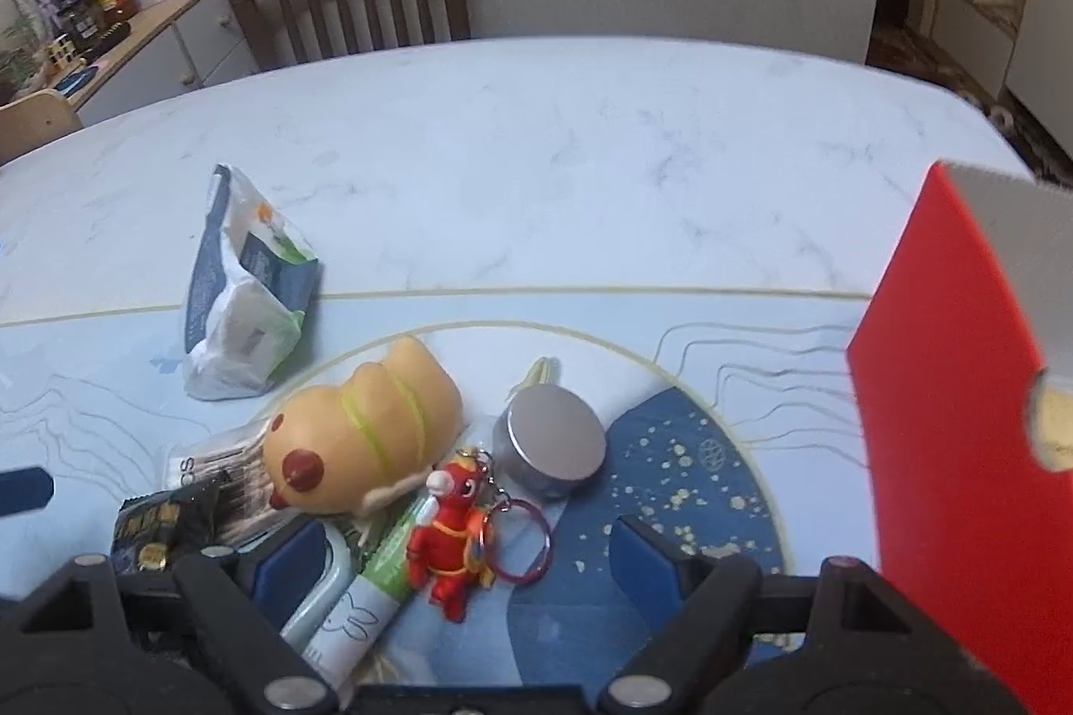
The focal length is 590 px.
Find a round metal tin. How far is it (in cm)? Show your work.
Location: (550, 437)
Edges: (505, 407), (593, 476)
Apparent span = √((593 − 505)² + (476 − 407)²) = 112 px
True span ≈ 3.9 cm
Distance from the camera = focal length × true span ÷ apparent span = 590 × 3.9 ÷ 112 = 20.5 cm
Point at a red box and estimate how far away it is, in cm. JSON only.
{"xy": [954, 441], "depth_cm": 13.4}
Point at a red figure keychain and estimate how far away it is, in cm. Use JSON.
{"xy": [448, 543], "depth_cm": 18.3}
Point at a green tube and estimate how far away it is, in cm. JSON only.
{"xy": [365, 598], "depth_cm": 18.6}
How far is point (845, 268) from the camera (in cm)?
25.3
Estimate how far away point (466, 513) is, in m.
0.189
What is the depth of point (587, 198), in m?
0.306
